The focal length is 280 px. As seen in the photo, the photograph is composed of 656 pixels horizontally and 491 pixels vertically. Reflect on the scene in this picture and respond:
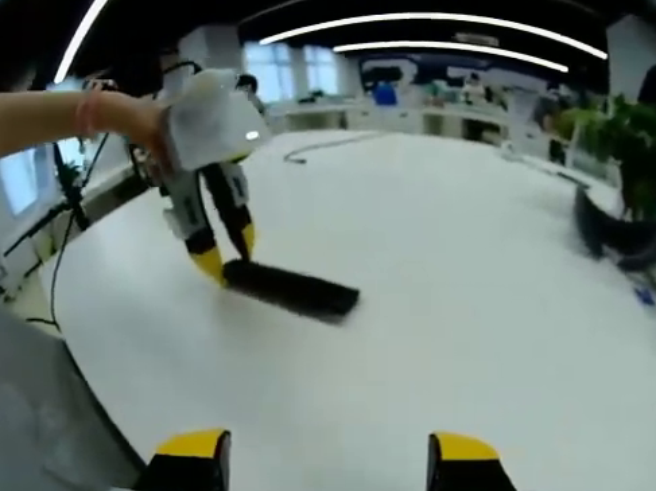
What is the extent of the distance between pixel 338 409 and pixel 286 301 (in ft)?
0.390

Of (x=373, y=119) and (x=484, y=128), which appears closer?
(x=373, y=119)

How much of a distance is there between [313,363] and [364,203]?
0.292 metres

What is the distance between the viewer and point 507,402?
0.146 m

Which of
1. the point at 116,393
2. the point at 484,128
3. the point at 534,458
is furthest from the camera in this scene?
the point at 484,128

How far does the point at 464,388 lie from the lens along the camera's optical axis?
163 millimetres

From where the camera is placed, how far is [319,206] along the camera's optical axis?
17.43 inches

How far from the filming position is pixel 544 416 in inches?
5.06

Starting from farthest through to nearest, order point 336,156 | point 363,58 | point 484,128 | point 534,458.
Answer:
1. point 363,58
2. point 484,128
3. point 336,156
4. point 534,458

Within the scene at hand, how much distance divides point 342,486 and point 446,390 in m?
0.094

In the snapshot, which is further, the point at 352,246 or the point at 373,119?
the point at 373,119

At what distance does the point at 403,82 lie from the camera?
4.593 m

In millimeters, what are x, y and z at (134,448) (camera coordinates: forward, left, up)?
(133, 146, -142)

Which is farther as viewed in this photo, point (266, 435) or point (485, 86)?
point (485, 86)

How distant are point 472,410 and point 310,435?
10.8 centimetres

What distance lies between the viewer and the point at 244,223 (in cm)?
29.1

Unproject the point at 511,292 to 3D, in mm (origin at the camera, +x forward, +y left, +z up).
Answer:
(239, -182, -39)

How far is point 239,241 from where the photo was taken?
0.298 m

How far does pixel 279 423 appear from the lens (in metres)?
0.156

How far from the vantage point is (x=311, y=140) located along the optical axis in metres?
0.992

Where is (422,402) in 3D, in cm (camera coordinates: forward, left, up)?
(15.9, -6.3, -10.1)

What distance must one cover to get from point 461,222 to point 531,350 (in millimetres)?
220

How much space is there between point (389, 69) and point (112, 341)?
18.196ft
